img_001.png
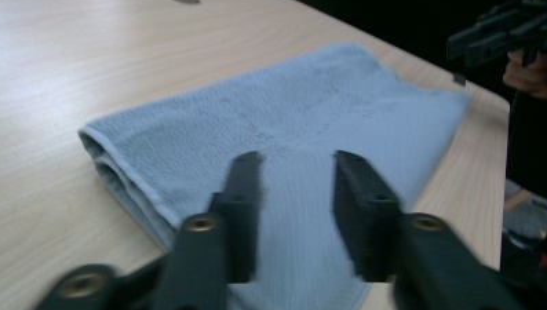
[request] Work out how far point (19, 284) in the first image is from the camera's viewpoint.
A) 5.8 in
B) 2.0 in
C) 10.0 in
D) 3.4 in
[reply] A
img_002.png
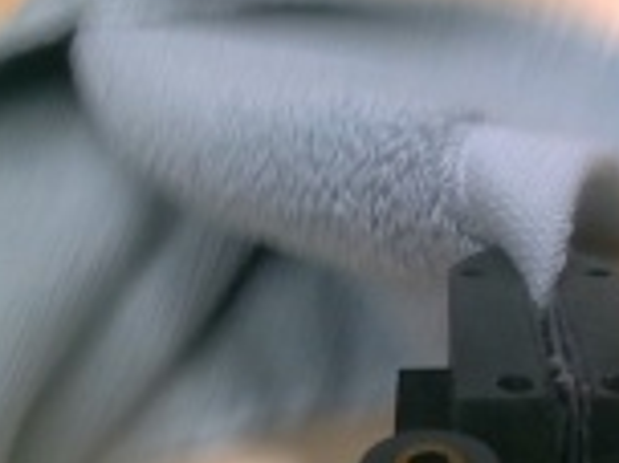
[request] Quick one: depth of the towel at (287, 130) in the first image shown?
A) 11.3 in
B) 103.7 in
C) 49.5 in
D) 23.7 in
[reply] A
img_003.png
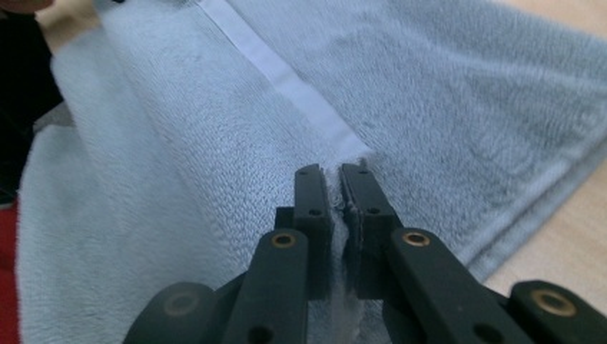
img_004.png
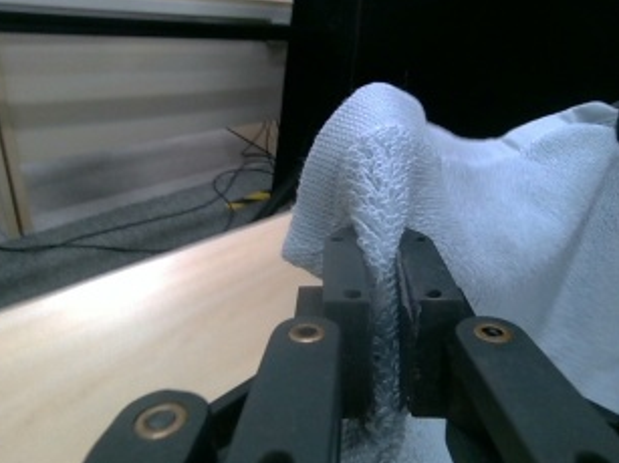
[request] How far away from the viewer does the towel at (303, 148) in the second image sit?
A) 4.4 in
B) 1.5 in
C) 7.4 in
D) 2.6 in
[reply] C
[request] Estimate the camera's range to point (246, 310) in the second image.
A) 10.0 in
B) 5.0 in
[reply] A
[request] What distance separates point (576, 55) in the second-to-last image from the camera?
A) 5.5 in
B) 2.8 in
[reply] A
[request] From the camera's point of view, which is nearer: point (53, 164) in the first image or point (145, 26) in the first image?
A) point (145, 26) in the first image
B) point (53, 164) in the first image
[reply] B
